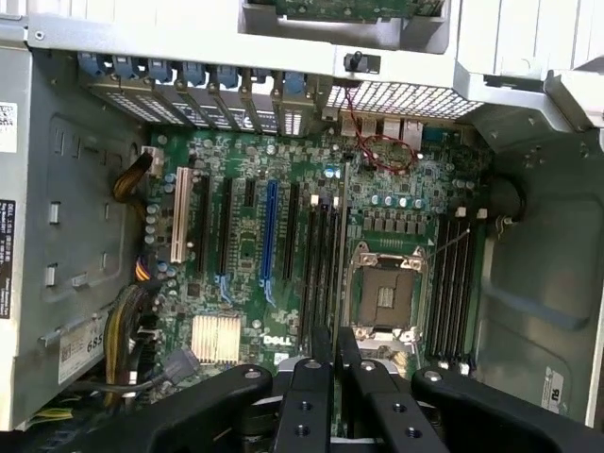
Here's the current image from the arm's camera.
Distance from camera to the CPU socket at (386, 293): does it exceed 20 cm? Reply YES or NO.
YES
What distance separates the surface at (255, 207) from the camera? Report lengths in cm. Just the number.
35.1
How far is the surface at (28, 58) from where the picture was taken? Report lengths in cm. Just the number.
19.4
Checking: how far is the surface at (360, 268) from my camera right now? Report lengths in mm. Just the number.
359
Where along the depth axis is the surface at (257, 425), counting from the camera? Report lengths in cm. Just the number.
9.7
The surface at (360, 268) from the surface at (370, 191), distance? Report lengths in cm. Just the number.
7.5
